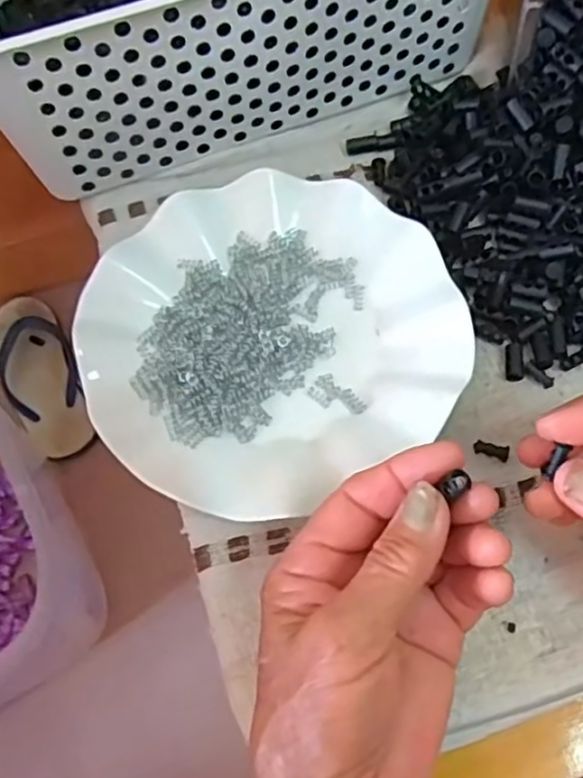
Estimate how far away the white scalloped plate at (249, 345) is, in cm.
33.8
